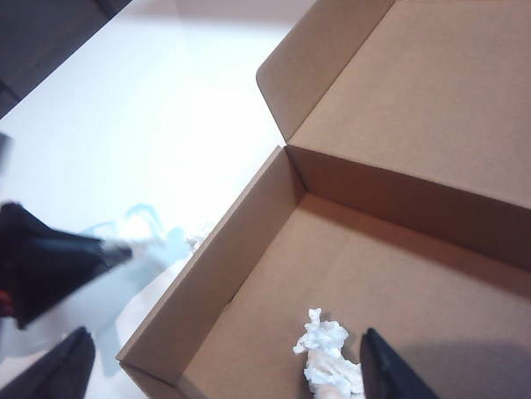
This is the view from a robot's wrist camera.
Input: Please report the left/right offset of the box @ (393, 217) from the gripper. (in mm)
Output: right: 98 millimetres
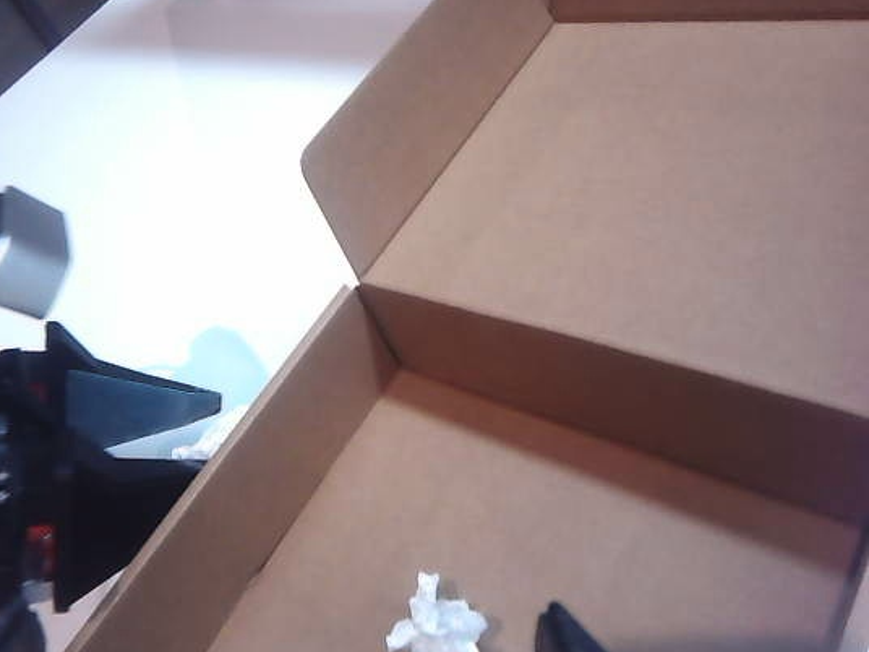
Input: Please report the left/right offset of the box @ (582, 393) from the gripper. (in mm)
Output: right: 88 millimetres
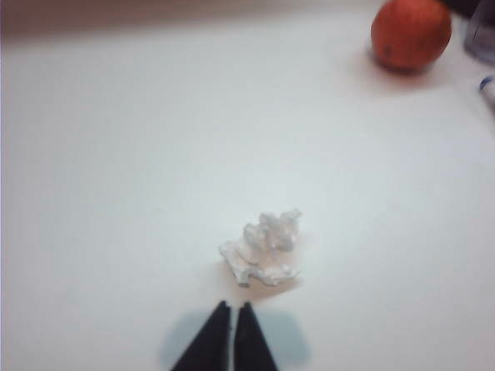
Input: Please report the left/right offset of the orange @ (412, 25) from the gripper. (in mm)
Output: right: 136 millimetres
